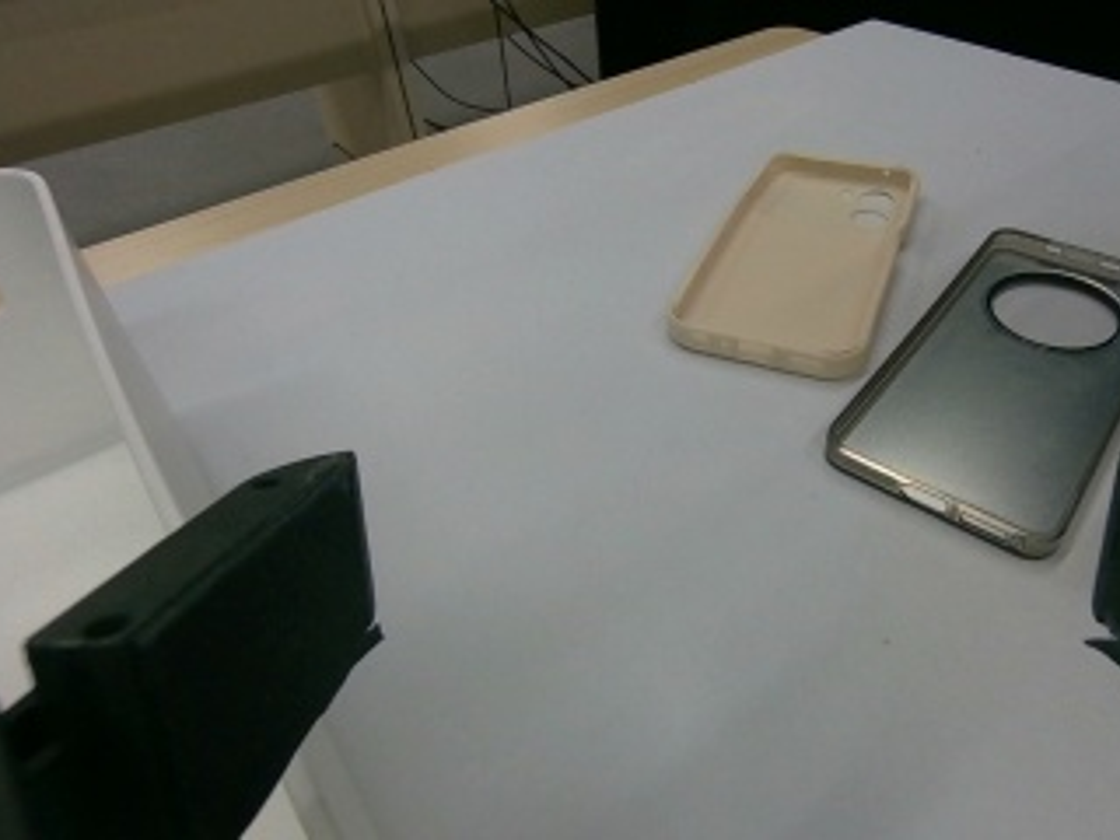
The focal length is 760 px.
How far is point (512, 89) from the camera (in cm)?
205.4
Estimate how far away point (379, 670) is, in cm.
20.7
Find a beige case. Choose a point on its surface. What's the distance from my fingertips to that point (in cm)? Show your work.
Where the fingertips would meet: pixel (735, 470), depth ≈ 11.4 cm
Beige case: pixel (782, 292), depth ≈ 33.7 cm
Forward = object depth - fingertip depth = 33.7 - 11.4 = 22.3 cm
Right of the fingertips ≈ 4.0 cm
Down from the fingertips ≈ -6.4 cm
Distance = sqrt(forward^2 + right^2 + down^2) = sqrt(22.3^2 + 4.0^2 + (-6.4)^2) = 23.5 cm
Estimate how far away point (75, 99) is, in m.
1.306
